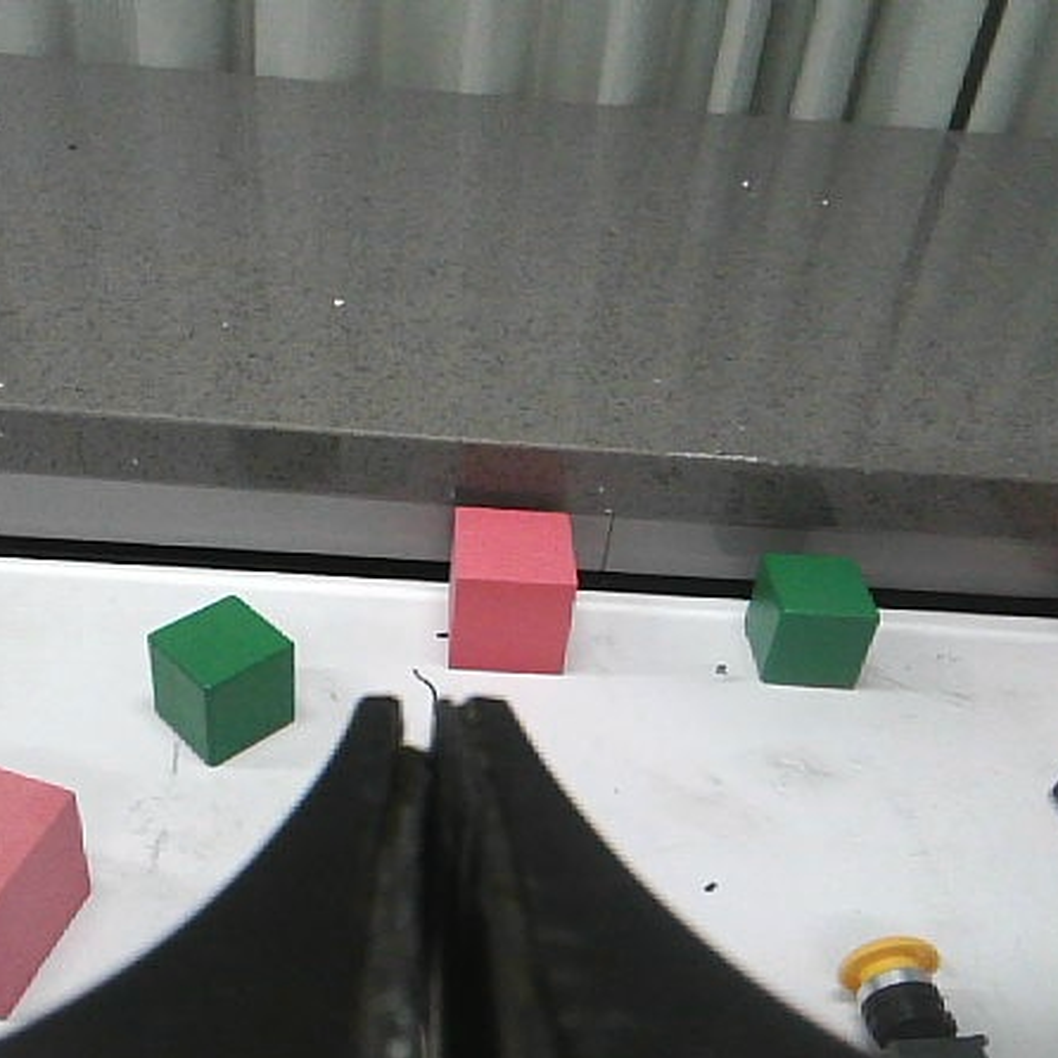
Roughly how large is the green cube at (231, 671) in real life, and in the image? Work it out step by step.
Actual size: about 7.0 cm
Endpoints: (160, 712), (288, 639)
Size in pixels = sqrt((288 - 160)^2 + (712 - 639)^2) = 147 px
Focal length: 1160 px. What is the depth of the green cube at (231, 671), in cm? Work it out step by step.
Depth = focal length * actual size / size in pixels = 1160 * 7.0 / 147 = 55.2 cm
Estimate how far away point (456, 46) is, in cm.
111.5
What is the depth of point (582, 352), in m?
0.685
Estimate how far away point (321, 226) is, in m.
0.812
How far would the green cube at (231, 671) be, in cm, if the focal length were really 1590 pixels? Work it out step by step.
Depth = focal length * actual size / size in pixels = 1590 * 7.0 / 147 = 75.7 cm
